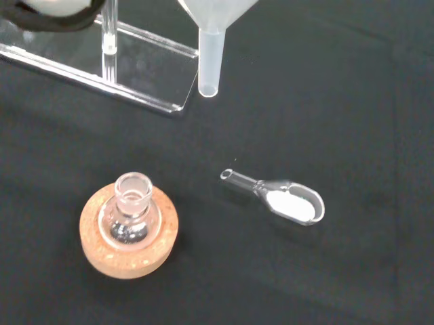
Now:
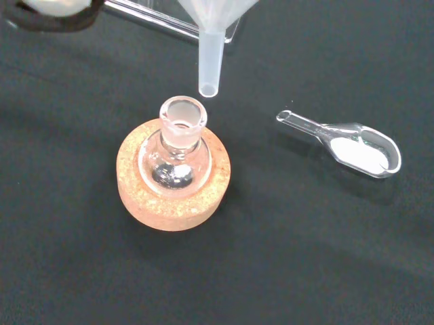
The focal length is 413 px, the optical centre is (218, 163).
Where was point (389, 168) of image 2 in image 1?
[314, 217]
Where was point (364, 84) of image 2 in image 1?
[296, 143]
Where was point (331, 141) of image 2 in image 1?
[267, 194]
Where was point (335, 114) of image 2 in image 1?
[271, 169]
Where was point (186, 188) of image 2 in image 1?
[139, 242]
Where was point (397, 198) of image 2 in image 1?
[322, 242]
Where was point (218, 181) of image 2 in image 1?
[167, 235]
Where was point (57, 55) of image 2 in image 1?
[29, 125]
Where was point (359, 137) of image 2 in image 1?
[289, 192]
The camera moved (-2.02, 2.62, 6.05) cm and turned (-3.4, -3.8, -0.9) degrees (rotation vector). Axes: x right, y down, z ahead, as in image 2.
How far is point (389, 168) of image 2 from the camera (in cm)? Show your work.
In image 1: (314, 217)
Lens distortion: small
Without the rotation = (314, 217) rotated by (3.4, 3.8, 0.9) degrees = (342, 195)
Parallax in x = 342 - 389 = -47 px
Pixels from centre = 342 - 218 = 124 px
Depth = (focal length * move right - pixels from centre * move ahead) / parallax = (413 * (-2.02) - 124 * 6.05) / (-47) = (-834.26 - 750.2) / (-47) = -1584.46 / (-47) = 33.7 cm
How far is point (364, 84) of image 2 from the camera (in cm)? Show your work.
In image 1: (296, 143)
Lens distortion: small
Without the rotation = (296, 143) rotated by (3.4, 3.8, 0.9) degrees = (326, 119)
Parallax in x = 326 - 364 = -38 px
Pixels from centre = 326 - 218 = 108 px
Depth = (focal length * move right - pixels from centre * move ahead) / parallax = (413 * (-2.02) - 108 * 6.05) / (-38) = (-834.26 - 653.4) / (-38) = -1487.66 / (-38) = 39.1 cm
